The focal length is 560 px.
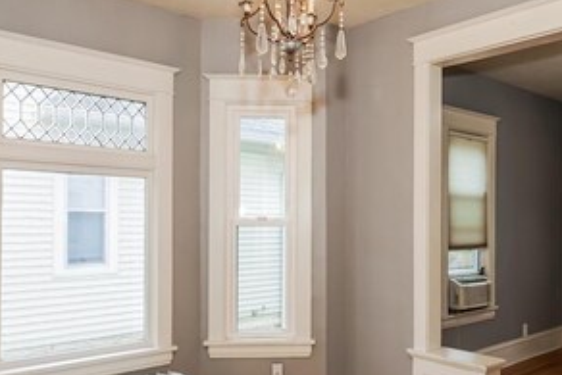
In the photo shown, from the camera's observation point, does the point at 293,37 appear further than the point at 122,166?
No

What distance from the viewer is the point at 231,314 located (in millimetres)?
4066

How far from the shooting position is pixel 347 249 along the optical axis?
422 centimetres

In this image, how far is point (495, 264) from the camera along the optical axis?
559 cm

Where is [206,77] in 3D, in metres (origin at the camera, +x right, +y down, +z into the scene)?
(-0.51, -0.79, 4.12)

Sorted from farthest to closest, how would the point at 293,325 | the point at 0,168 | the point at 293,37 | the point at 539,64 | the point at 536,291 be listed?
the point at 536,291
the point at 539,64
the point at 293,325
the point at 0,168
the point at 293,37

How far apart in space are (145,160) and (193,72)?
2.45ft

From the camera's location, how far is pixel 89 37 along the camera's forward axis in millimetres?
3701

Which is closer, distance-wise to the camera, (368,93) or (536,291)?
(368,93)

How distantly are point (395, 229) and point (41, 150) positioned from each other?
231cm

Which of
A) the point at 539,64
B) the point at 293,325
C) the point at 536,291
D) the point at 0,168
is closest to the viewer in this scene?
the point at 0,168

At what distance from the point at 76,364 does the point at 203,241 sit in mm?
1113

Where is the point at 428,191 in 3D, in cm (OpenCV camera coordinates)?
(99, 3, 365)

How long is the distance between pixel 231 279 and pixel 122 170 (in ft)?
3.53

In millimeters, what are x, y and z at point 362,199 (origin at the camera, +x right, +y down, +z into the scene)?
(625, 88, 4143)

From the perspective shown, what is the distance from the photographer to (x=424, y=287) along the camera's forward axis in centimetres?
365

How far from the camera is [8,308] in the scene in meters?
3.43

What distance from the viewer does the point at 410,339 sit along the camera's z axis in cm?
375

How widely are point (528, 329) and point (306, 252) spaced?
340 centimetres

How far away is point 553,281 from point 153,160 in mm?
4956

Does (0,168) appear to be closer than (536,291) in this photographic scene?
Yes

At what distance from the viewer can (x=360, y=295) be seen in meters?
4.14

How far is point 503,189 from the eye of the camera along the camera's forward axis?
578cm
